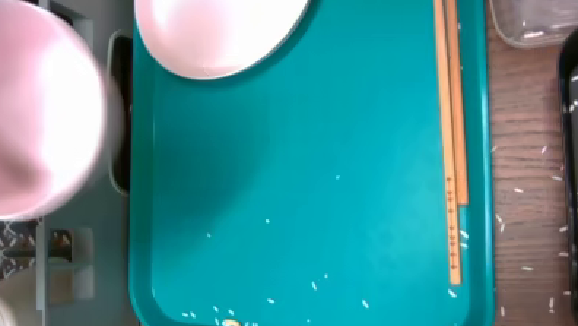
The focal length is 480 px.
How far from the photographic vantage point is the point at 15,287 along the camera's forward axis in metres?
0.376

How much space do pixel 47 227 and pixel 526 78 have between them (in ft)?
1.197

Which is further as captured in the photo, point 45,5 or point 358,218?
point 45,5

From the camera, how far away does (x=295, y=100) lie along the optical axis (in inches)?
15.47

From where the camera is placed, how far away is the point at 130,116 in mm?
453

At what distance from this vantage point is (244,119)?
0.410m

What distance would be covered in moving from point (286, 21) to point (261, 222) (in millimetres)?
166

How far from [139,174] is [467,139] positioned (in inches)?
11.18

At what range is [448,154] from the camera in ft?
1.108

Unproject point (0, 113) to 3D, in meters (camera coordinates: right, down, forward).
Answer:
(-0.184, -0.032, 0.291)

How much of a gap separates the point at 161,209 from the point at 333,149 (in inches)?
6.82

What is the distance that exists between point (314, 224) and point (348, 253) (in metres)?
0.035

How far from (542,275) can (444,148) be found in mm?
103

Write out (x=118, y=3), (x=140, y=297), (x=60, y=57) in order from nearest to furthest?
(x=60, y=57) → (x=140, y=297) → (x=118, y=3)

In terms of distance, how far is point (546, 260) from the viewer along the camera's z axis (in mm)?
310

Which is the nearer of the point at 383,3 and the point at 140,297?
the point at 383,3

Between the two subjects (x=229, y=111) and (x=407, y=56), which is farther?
(x=229, y=111)

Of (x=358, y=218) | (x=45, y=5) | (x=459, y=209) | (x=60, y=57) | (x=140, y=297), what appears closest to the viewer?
(x=60, y=57)

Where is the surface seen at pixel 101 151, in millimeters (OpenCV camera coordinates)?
(-116, -7, 287)

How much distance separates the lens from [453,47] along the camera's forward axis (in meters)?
0.345

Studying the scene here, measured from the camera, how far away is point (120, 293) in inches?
16.23

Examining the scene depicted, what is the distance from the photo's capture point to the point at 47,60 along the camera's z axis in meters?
0.280

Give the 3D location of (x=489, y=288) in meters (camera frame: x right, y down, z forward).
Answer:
(0.128, 0.081, 0.307)
